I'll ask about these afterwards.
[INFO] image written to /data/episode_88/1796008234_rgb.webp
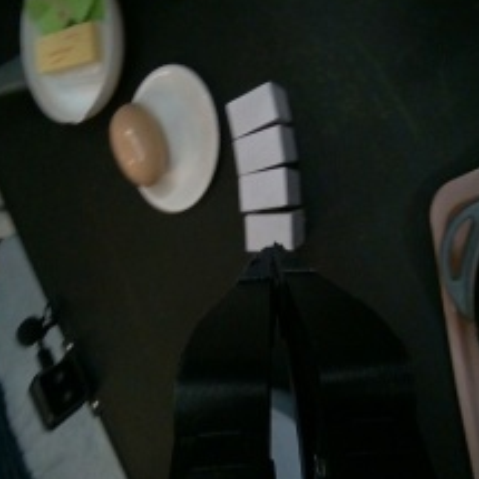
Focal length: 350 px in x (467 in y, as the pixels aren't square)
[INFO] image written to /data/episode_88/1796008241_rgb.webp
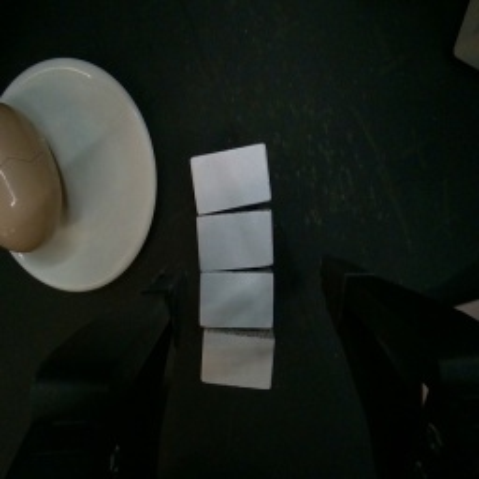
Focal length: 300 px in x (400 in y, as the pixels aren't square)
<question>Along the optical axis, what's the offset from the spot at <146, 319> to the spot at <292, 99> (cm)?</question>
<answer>9.9 cm</answer>
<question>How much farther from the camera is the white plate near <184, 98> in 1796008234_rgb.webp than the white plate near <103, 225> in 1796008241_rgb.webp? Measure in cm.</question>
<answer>14.2 cm</answer>
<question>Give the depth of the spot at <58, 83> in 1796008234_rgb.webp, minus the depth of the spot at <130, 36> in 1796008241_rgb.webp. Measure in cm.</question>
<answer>15.6 cm</answer>
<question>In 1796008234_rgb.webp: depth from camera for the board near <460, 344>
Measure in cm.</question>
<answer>24.4 cm</answer>
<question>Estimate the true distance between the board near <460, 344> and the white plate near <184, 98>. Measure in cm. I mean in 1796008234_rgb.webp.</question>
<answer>27.7 cm</answer>
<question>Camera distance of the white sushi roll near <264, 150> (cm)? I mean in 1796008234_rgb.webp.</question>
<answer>26.9 cm</answer>
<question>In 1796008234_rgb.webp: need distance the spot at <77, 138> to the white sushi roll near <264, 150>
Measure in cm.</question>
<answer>24.4 cm</answer>
